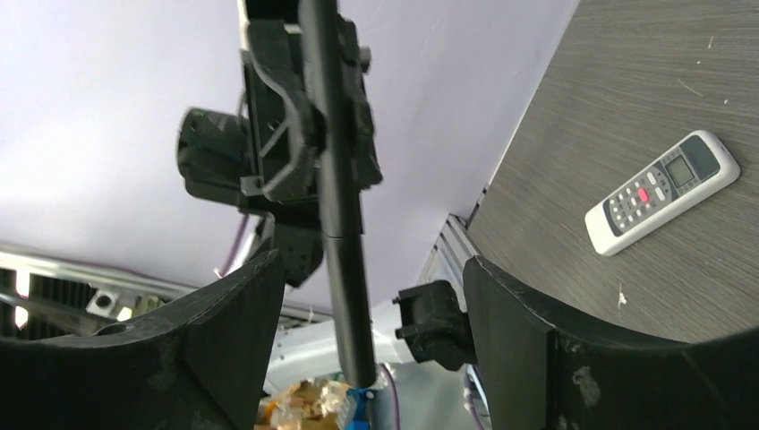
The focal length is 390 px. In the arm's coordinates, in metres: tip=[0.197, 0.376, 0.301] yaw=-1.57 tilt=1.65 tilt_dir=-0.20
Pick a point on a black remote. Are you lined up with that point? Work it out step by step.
Black remote: pixel (337, 206)
Going straight down, the gripper lands at: (373, 260)
Error right in the image ≈ 0.014 m, ignoring height (the point only appears left of the landing spot because of the viewpoint)
Error up in the image ≈ 0.007 m
Image right, in the arm's axes = (cos(yaw), sin(yaw)) = (cos(-1.57), sin(-1.57)) = (0.001, -1.000)
Image up, in the arm's axes = (-sin(yaw), cos(yaw)) = (1.000, 0.001)
Move = error right × image right + error up × image up = 0.014 × (0.001, -1.000) + 0.007 × (1.000, 0.001) = (0.007, -0.014) m
Target = tip + move = (0.197, 0.376) + (0.007, -0.014) = (0.204, 0.362) m
Distance to move = √(0.007² + (-0.014)²) = 0.016 m
Lined up (within 0.02 m)? 0.016 < 0.02, so yes
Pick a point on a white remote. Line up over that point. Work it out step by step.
White remote: pixel (662, 191)
Going straight down, the gripper lands at: (373, 260)
Error right in the image ≈ 0.020 m
Error up in the image ≈ 0.170 m
Image right, in the arm's axes = (cos(yaw), sin(yaw)) = (cos(-1.57), sin(-1.57)) = (0.001, -1.000)
Image up, in the arm's axes = (-sin(yaw), cos(yaw)) = (1.000, 0.001)
Move = error right × image right + error up × image up = 0.020 × (0.001, -1.000) + 0.170 × (1.000, 0.001) = (0.170, -0.020) m
Target = tip + move = (0.197, 0.376) + (0.170, -0.020) = (0.367, 0.356) m
Distance to move = √(0.170² + (-0.020)²) = 0.171 m
Lined up already (within 0.02 m)? 0.171 ≥ 0.02, so no
